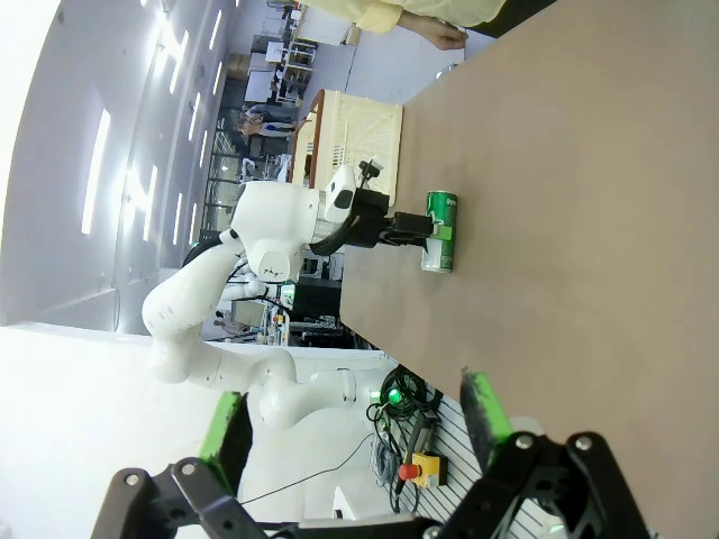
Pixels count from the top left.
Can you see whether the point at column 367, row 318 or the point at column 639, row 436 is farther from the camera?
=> point at column 367, row 318
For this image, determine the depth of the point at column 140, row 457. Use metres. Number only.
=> 1.58
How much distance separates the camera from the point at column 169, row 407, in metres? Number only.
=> 1.68
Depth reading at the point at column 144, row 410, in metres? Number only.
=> 1.65
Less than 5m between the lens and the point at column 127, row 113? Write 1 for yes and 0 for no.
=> 1
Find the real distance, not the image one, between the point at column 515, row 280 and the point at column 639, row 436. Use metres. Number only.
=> 0.27
